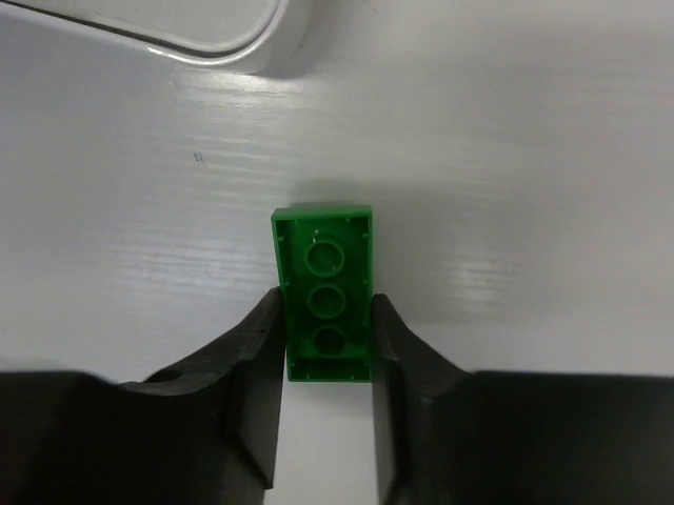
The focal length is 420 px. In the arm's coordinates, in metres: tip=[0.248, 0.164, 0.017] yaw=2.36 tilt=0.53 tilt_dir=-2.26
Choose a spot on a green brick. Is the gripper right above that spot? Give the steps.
Green brick: at (321, 242)
Where the gripper would land: (330, 302)
Gap right in the picture ≈ -0.001 m
Gap up in the picture ≈ 0.026 m
Picture right, in the arm's axes = (cos(yaw), sin(yaw)) = (cos(2.36), sin(2.36)) = (-0.710, 0.704)
Picture up, in the arm's axes = (-sin(yaw), cos(yaw)) = (-0.704, -0.710)
Move = gap right × picture right + gap up × picture up = -0.001 × (-0.710, 0.704) + 0.026 × (-0.704, -0.710) = (-0.018, -0.019) m
New position = tip + move = (0.248, 0.164) + (-0.018, -0.019) = (0.230, 0.145) m
Length of the move = √((-0.018)² + (-0.019)²) = 0.026 m
Lined up (within 0.02 m)? 0.026 ≥ 0.02, so no
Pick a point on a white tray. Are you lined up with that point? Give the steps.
White tray: at (242, 36)
Where the gripper would land: (330, 302)
Gap right in the picture ≈ -0.015 m
Gap up in the picture ≈ 0.081 m
Picture right, in the arm's axes = (cos(yaw), sin(yaw)) = (cos(2.36), sin(2.36)) = (-0.710, 0.704)
Picture up, in the arm's axes = (-sin(yaw), cos(yaw)) = (-0.704, -0.710)
Move = gap right × picture right + gap up × picture up = -0.015 × (-0.710, 0.704) + 0.081 × (-0.704, -0.710) = (-0.046, -0.068) m
New position = tip + move = (0.248, 0.164) + (-0.046, -0.068) = (0.202, 0.096) m
Length of the move = √((-0.046)² + (-0.068)²) = 0.082 m
Lined up (within 0.02 m)? 0.082 ≥ 0.02, so no
